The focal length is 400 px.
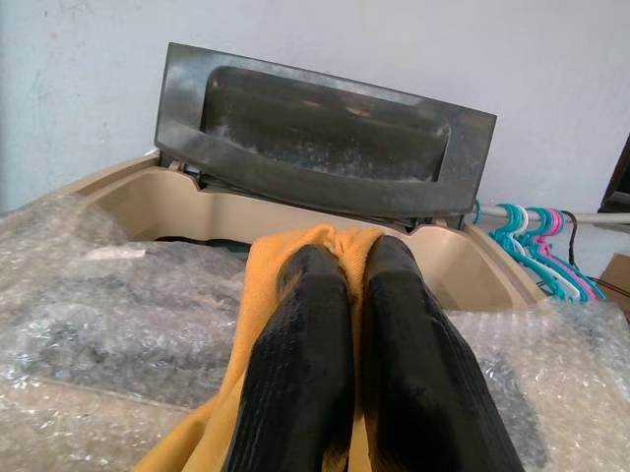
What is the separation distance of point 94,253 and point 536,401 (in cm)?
28.5

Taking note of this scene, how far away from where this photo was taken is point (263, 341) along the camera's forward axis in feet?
0.207

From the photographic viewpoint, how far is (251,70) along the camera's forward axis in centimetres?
51.9

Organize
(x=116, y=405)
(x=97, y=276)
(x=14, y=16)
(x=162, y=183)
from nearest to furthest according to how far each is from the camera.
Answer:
(x=116, y=405), (x=97, y=276), (x=162, y=183), (x=14, y=16)

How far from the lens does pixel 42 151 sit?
71.2 centimetres

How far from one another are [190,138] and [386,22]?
389mm

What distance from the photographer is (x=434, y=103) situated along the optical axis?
526 mm

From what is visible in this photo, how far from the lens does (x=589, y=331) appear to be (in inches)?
10.80

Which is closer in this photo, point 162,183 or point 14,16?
point 162,183

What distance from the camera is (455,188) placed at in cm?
54.3

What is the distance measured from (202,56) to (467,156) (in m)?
0.375

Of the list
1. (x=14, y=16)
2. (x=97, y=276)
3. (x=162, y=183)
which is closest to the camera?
(x=97, y=276)

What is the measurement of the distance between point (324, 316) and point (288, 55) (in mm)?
690

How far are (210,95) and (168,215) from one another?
170 millimetres

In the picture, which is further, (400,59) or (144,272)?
(400,59)

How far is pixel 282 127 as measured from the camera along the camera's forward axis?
53.6 centimetres

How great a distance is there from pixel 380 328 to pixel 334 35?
69.5cm

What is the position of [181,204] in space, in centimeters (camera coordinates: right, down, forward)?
(-18.0, -3.5, 53.4)

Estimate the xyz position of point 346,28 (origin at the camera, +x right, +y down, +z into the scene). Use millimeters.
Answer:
(53, -341, 663)

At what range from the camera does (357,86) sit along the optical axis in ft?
1.728

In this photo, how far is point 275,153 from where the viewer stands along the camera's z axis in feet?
1.783

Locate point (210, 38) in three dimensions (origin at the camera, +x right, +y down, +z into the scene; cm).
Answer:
(-17.6, -32.3, 66.2)

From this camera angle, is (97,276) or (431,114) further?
(431,114)
